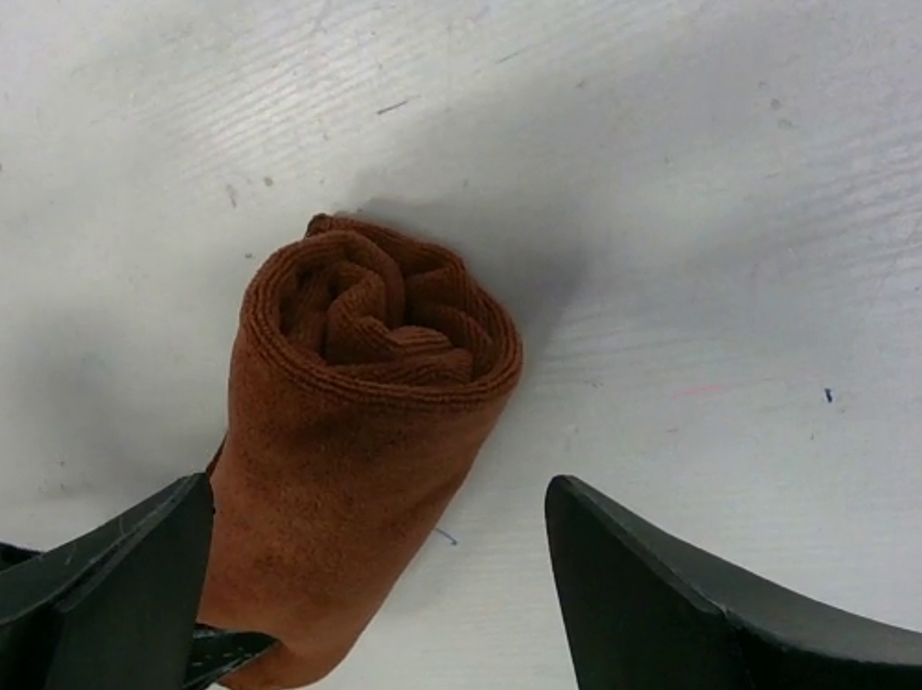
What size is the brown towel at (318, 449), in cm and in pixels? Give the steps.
True span ≈ 13.3 cm
Opposite edges: (219, 626), (433, 246)
Span in the image = √((433 - 219)² + (626 - 246)²) = 436 px
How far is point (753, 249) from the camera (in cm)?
18.3
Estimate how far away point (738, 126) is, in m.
0.172
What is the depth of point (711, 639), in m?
0.077
